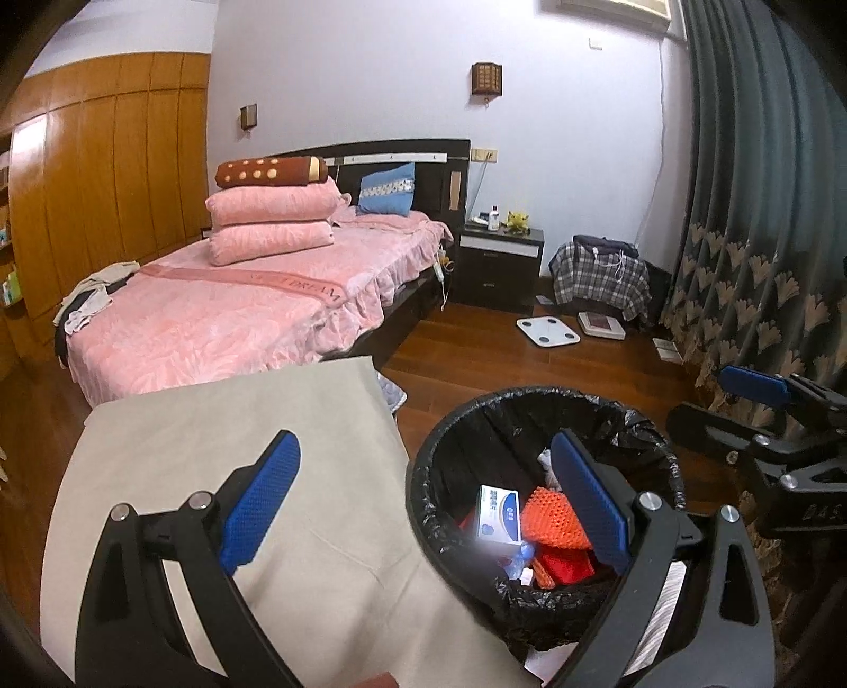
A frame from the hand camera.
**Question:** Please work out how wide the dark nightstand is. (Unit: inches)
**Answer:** 19.7 inches

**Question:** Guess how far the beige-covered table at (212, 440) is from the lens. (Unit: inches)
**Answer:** 14.6 inches

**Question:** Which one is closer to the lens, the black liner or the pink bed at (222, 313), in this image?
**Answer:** the black liner

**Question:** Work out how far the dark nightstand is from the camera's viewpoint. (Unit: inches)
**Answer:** 70.5 inches

